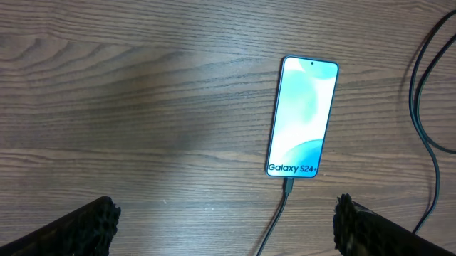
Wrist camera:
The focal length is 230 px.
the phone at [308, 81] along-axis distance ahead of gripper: 21.6 cm
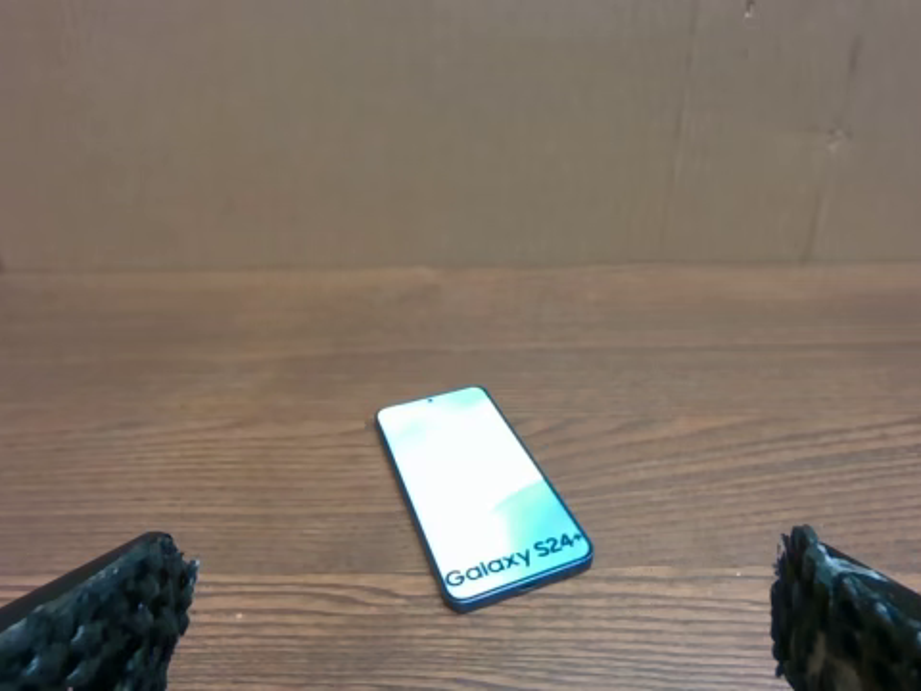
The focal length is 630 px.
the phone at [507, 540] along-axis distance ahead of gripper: 16.1 cm
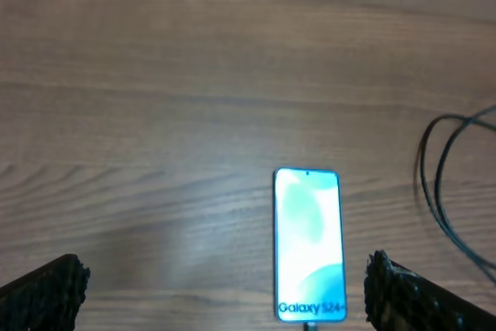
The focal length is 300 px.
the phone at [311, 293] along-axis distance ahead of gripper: 14.5 cm
